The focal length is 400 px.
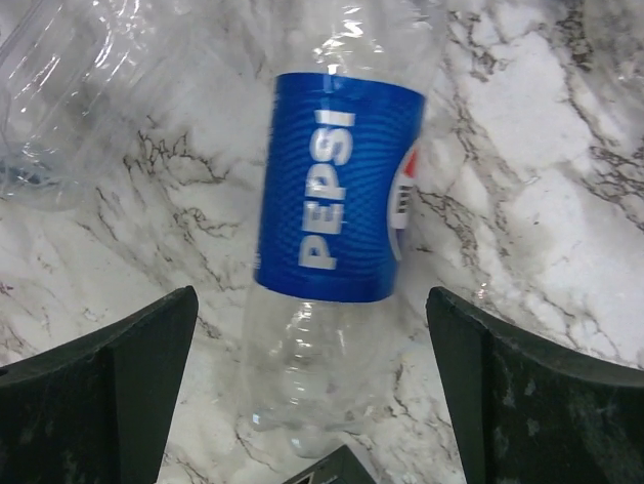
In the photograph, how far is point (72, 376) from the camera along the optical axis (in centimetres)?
7.8

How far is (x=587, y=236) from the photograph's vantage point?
177 millimetres

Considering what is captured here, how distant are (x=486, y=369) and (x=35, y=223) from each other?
0.239 meters

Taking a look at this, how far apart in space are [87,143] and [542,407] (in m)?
0.229

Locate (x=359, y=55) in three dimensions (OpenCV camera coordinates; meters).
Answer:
(0.017, -0.085, 0.182)

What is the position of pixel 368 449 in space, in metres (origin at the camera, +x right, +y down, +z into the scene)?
(0.024, 0.108, 0.208)

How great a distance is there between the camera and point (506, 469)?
0.084m

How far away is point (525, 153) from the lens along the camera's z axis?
0.176m

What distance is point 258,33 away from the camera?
0.188 meters

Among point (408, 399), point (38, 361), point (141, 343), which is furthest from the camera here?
point (408, 399)

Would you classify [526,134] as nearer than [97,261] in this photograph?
Yes

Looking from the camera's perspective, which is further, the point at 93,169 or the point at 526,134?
the point at 93,169

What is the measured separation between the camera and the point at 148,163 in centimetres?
20.6

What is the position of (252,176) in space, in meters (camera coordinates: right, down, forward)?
(-0.034, -0.032, 0.198)

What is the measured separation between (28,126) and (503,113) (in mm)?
241

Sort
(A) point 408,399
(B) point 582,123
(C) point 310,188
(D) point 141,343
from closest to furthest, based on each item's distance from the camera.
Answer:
(D) point 141,343
(C) point 310,188
(B) point 582,123
(A) point 408,399

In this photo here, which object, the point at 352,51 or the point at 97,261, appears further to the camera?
the point at 97,261

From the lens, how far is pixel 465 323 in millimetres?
106

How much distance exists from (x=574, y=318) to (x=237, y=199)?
17.0cm

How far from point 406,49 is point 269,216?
10.1cm

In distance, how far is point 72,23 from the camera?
0.663ft

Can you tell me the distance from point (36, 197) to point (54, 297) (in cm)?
5.7

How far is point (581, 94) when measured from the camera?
0.557 ft
